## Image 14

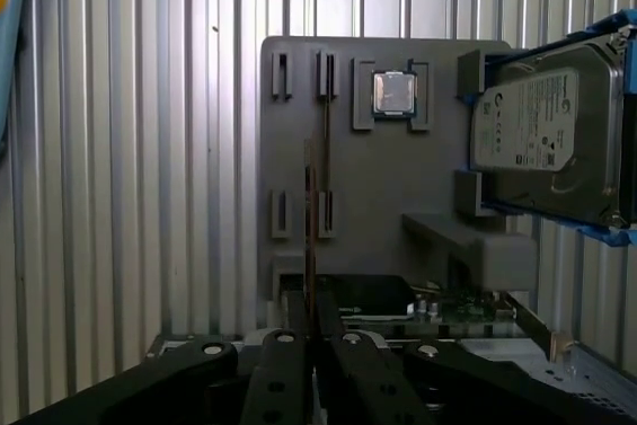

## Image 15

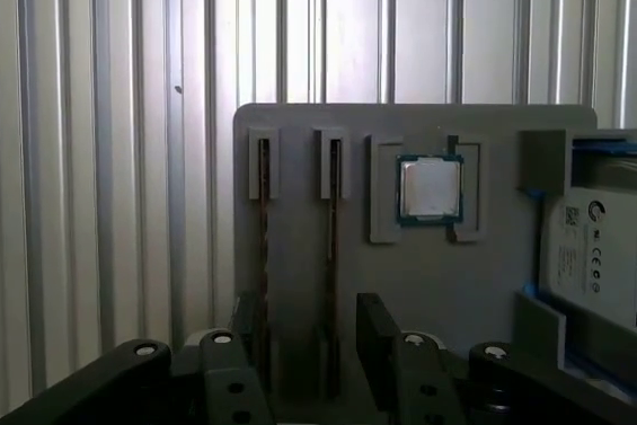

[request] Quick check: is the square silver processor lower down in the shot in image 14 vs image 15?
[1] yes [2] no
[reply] 2
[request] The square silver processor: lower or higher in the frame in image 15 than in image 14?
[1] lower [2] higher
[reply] 1
